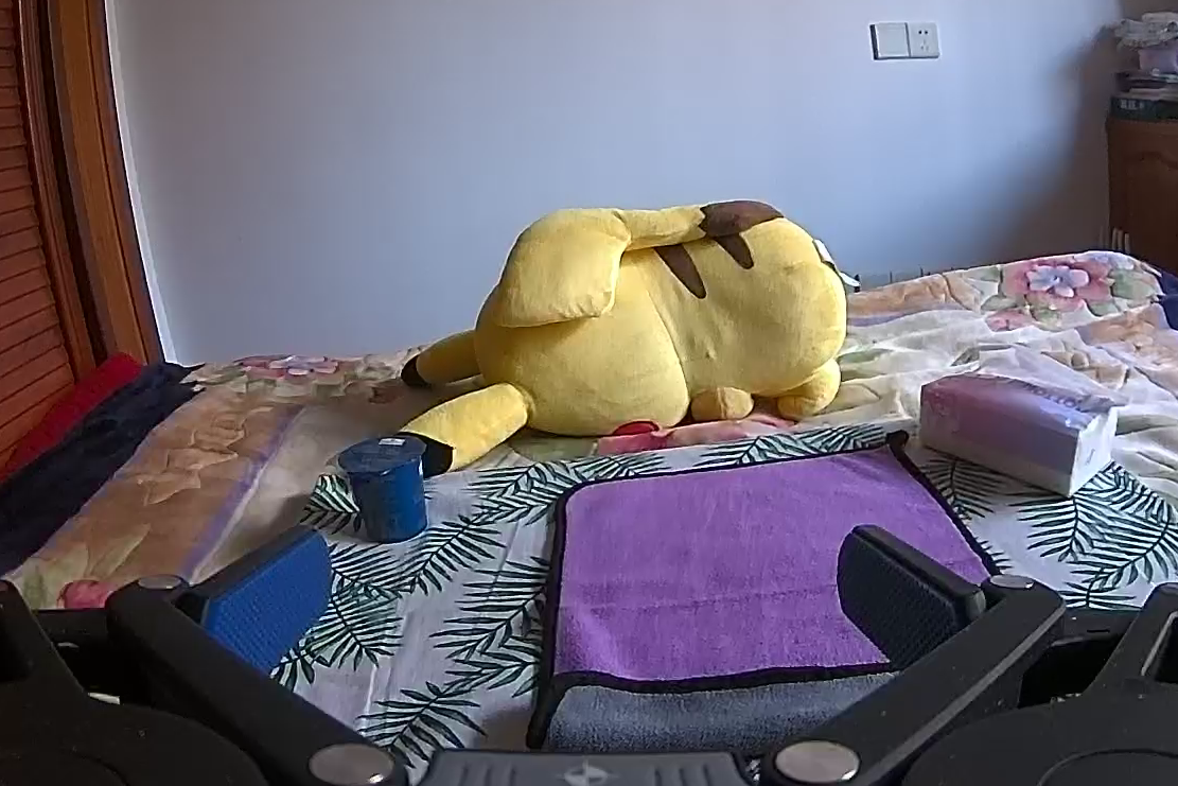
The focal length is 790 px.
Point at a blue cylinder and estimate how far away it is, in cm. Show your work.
Position in the image: (384, 469)
Edge pixels: (378, 438), (397, 541)
Size in the image = sqrt((397 - 378)^2 + (541 - 438)^2) = 105 px
Physical size ≈ 8.3 cm
Depth = focal length * physical size / size in the image = 790 * 8.3 / 105 = 62.4 cm
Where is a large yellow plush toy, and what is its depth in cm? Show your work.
Position in the image: (620, 316)
Edge pixels: (603, 209), (634, 420)
Size in the image = sqrt((634 - 603)^2 + (420 - 209)^2) = 213 px
Physical size ≈ 22.1 cm
Depth = focal length * physical size / size in the image = 790 * 22.1 / 213 = 82.0 cm
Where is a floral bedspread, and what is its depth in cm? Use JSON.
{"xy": [425, 632], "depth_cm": 48.3}
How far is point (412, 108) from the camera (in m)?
1.762
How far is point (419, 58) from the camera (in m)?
1.727
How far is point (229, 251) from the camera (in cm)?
186.5
